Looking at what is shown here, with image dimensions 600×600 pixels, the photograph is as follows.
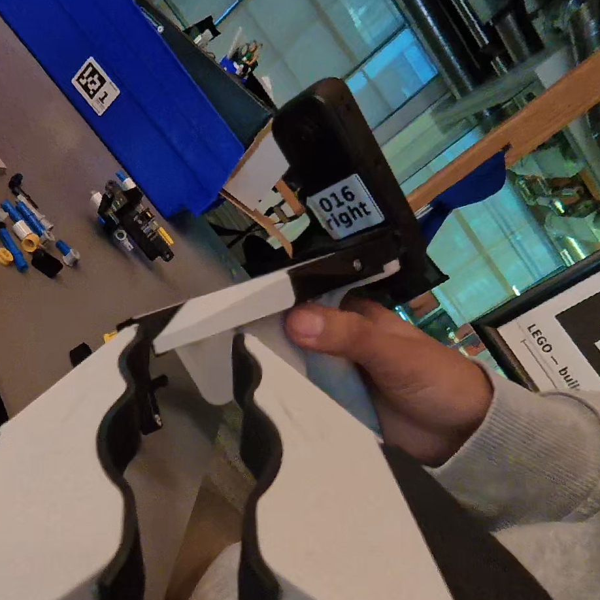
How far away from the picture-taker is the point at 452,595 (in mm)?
68

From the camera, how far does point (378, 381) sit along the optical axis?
0.28 meters

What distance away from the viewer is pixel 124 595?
62 millimetres

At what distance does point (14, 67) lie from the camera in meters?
0.43

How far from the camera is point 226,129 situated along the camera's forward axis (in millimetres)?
510

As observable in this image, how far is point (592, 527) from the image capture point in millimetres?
276

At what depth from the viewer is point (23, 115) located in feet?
1.24

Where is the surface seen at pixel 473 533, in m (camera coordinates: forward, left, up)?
(0.078, -0.024, -0.035)

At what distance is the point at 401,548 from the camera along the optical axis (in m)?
0.07

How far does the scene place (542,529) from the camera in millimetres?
288
